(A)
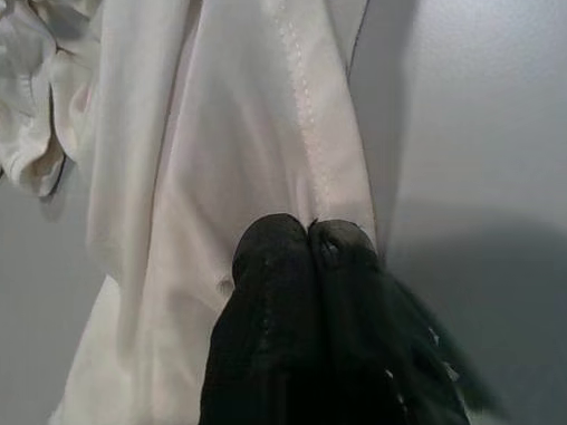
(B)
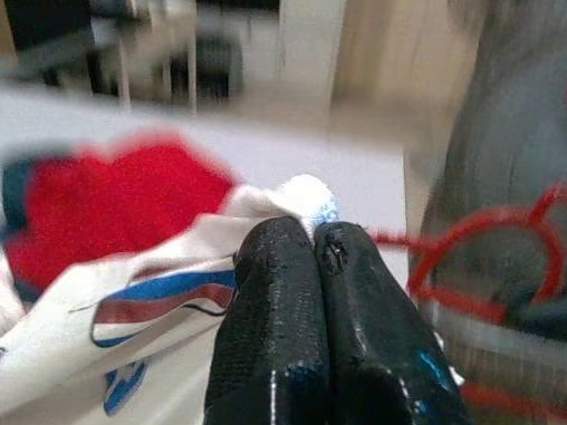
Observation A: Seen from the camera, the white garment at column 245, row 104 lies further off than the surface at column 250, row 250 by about 23 millimetres.
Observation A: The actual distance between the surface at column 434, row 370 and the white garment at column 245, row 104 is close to 69 millimetres.
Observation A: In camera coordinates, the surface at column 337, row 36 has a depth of 100 millimetres.
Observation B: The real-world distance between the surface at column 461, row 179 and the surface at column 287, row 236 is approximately 713 millimetres.
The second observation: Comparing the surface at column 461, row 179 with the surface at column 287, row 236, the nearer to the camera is the surface at column 287, row 236.
